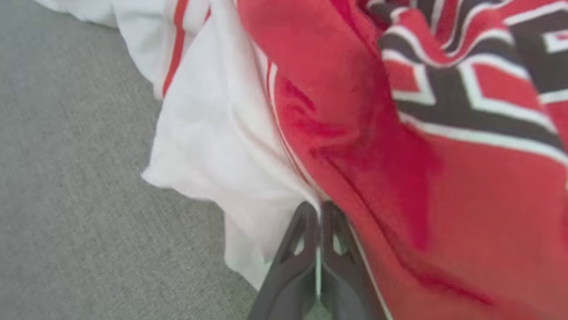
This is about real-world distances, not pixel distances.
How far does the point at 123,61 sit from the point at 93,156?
51mm

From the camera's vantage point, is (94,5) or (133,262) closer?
(133,262)

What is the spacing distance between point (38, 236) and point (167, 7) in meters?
0.116

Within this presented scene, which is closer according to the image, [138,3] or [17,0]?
[138,3]

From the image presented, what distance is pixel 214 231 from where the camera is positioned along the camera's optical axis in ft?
0.479

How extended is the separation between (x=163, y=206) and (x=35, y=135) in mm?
78

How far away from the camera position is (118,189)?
15.8 cm

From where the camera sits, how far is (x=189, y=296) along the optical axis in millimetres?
140

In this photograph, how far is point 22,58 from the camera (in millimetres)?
190

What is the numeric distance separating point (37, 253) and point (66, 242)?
16mm

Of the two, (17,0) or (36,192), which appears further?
(17,0)

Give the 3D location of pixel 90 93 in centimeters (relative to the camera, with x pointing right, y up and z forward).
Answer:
(-9.5, 3.3, 17.6)

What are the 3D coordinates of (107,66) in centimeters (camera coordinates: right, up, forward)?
(-8.9, 4.7, 18.0)

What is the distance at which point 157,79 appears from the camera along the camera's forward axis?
0.168 metres

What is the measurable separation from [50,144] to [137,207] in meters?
0.057

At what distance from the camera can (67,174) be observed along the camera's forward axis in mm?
164

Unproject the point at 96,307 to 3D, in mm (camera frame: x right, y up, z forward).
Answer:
(-75, -59, 144)

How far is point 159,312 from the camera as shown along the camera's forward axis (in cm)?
14.0

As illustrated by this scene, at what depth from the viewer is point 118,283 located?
0.145 metres

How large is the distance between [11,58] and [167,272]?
149 millimetres

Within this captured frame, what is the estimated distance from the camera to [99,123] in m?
0.170
